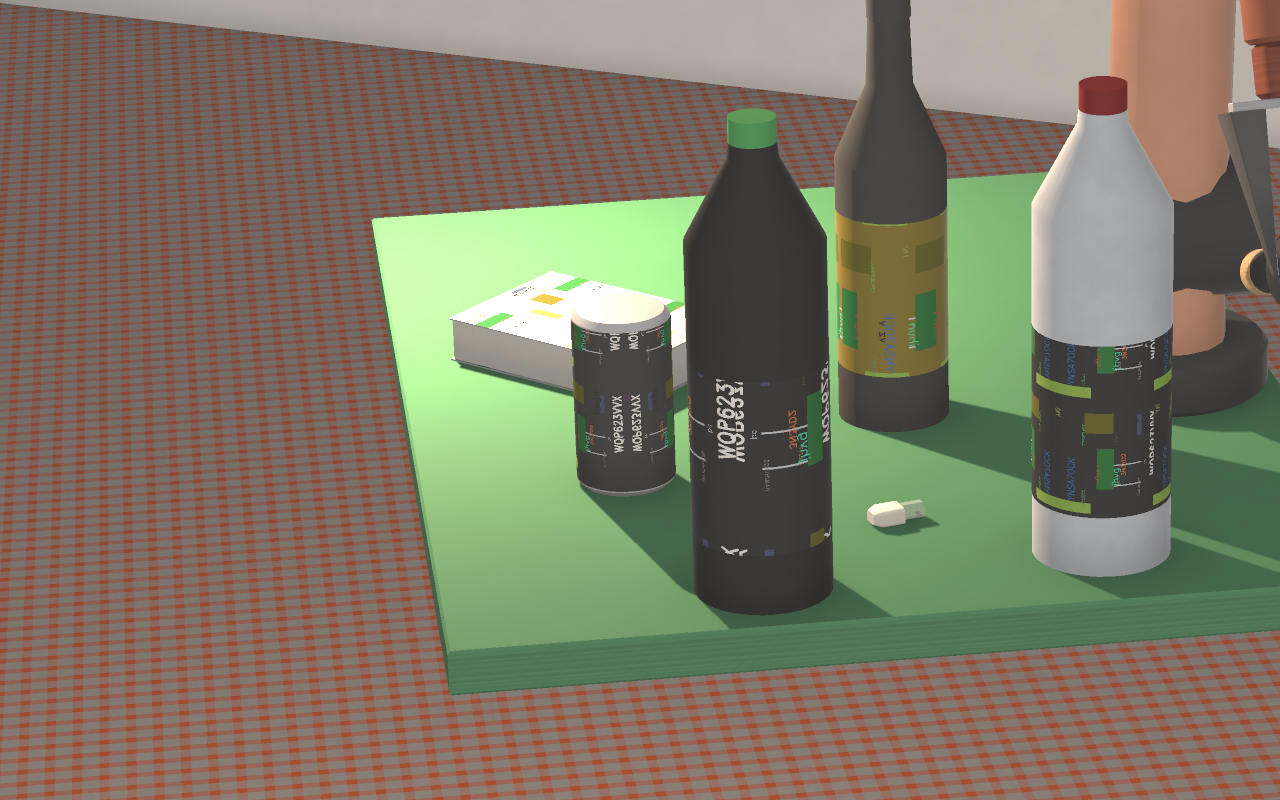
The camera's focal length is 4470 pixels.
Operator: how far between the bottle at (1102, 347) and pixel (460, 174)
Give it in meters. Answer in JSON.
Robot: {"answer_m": 3.74}
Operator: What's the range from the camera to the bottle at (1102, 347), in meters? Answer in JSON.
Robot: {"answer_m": 2.76}
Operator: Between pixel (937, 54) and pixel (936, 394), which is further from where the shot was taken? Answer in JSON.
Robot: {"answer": "pixel (937, 54)"}
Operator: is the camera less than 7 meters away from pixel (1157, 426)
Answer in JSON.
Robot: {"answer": true}
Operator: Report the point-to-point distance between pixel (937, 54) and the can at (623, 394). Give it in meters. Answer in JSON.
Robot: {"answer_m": 3.76}
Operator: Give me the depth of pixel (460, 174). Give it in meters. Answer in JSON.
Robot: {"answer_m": 6.45}
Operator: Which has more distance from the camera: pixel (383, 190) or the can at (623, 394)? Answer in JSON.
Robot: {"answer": "pixel (383, 190)"}
